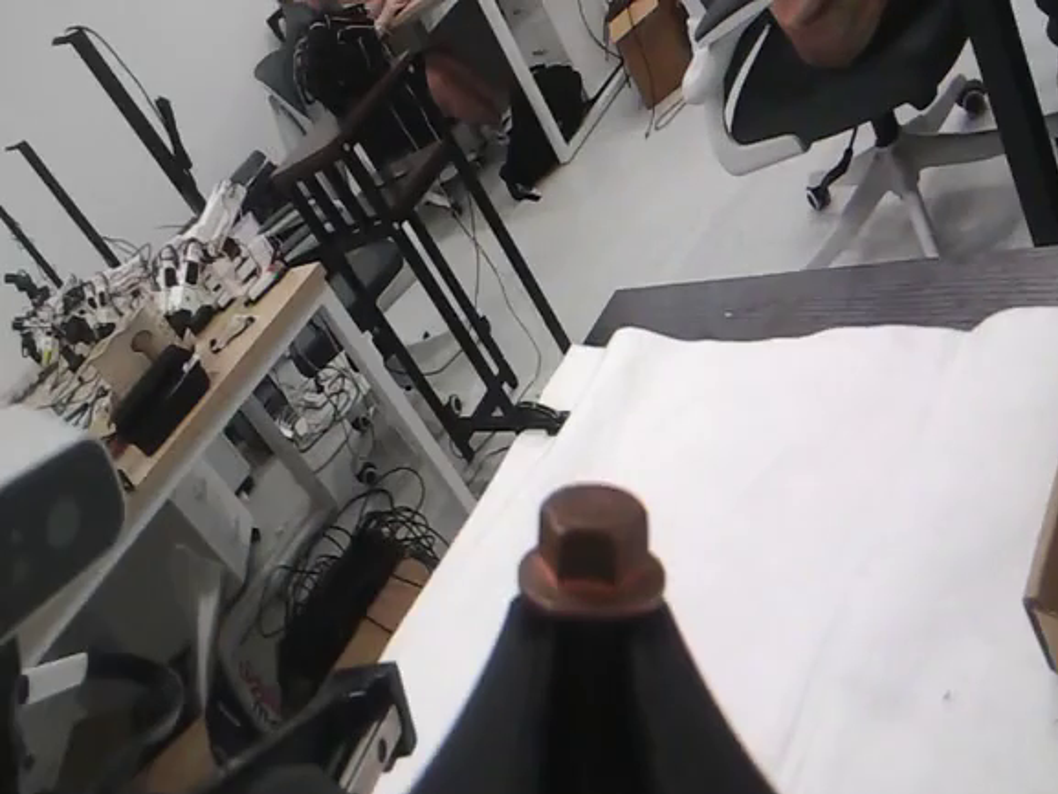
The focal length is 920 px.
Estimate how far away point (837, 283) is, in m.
0.657
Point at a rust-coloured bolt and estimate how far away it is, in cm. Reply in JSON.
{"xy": [593, 567], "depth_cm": 10.9}
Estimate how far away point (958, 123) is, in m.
2.159
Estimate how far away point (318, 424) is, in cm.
237.5
